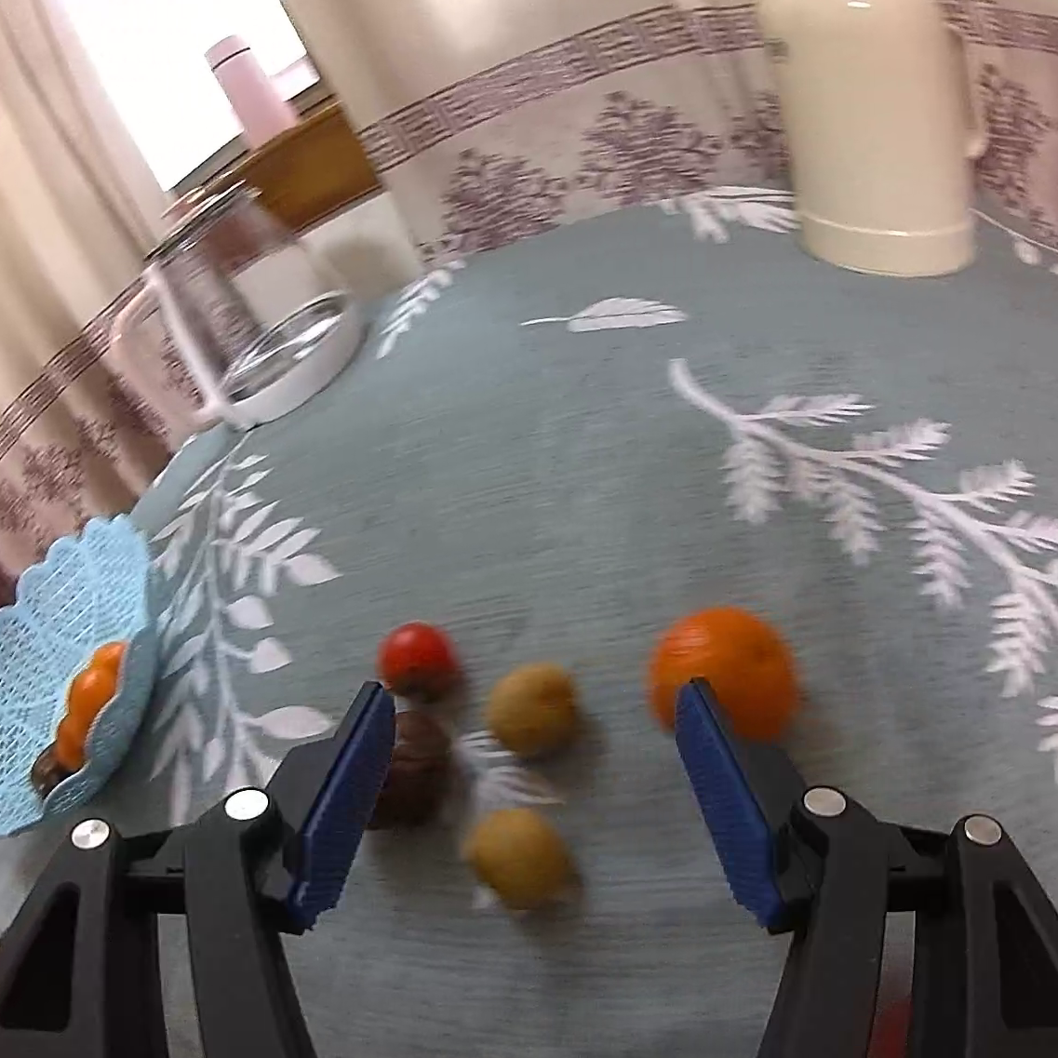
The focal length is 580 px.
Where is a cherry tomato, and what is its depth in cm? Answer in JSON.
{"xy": [419, 666], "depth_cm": 18.3}
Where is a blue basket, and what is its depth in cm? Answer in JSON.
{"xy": [83, 598], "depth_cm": 30.6}
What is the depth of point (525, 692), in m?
0.16
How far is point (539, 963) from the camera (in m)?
0.12
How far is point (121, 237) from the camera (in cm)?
47.9
